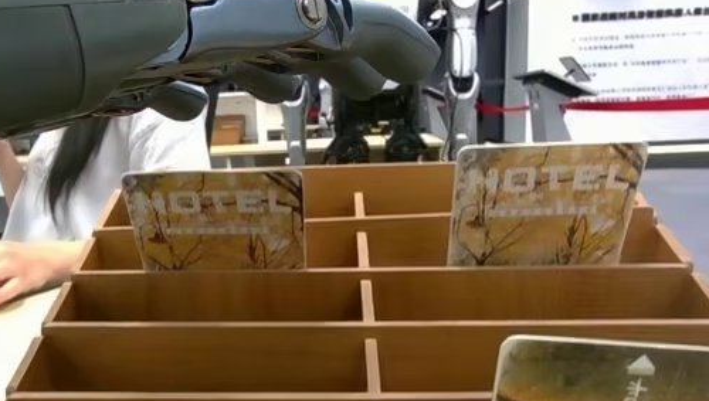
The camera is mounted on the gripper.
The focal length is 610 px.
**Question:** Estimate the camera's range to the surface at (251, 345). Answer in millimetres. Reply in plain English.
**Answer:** The depth of the surface at (251, 345) is 167 millimetres.

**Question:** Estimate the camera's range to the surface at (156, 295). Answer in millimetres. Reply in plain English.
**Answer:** The depth of the surface at (156, 295) is 186 millimetres.

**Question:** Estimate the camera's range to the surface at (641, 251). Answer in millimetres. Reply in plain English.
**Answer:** The depth of the surface at (641, 251) is 210 millimetres.

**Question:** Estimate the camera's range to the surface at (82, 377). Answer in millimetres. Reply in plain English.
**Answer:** The depth of the surface at (82, 377) is 166 millimetres.

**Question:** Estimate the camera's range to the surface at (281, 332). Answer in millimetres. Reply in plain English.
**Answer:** The depth of the surface at (281, 332) is 167 millimetres.

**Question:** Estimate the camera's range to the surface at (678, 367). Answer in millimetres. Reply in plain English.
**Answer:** The depth of the surface at (678, 367) is 122 millimetres.

